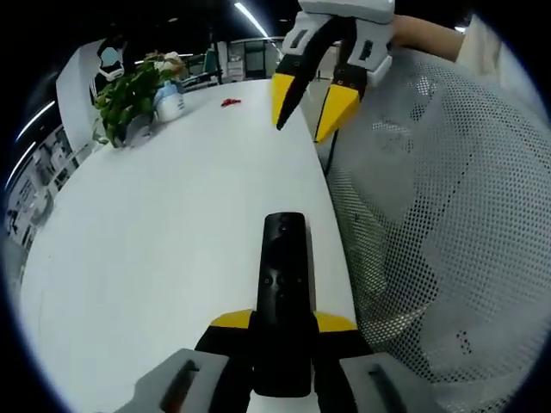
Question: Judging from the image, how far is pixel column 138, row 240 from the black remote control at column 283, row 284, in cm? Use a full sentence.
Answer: As the crow flies, pixel column 138, row 240 to the black remote control at column 283, row 284 is 18.4 centimeters.

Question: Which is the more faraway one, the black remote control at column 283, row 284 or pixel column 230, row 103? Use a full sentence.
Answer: Of the black remote control at column 283, row 284 and pixel column 230, row 103, the camera is farther from pixel column 230, row 103.

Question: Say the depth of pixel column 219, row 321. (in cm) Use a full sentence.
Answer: The range from the camera to pixel column 219, row 321 is 8.5 centimeters.

